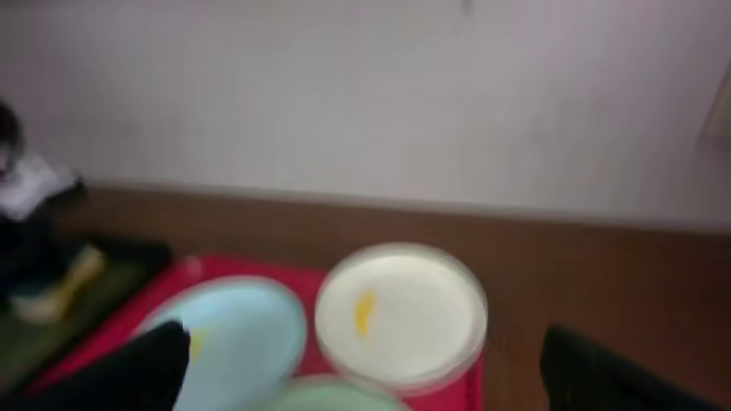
The straight-line distance between the surface at (281, 272) and the surface at (507, 175) is 16.0 inches.
Weighing the surface at (281, 272) against the surface at (89, 122) for camera distance, the nearer is the surface at (281, 272).
Looking through the camera, the surface at (361, 79) is about 24.0 inches away.
The camera is separated from the surface at (533, 296) by 18.3 inches.
Measured point to point, the surface at (89, 122) and the surface at (361, 79) are 23.4 inches apart.
The surface at (533, 296) lies at a distance from the surface at (641, 335) of about 4.5 inches.
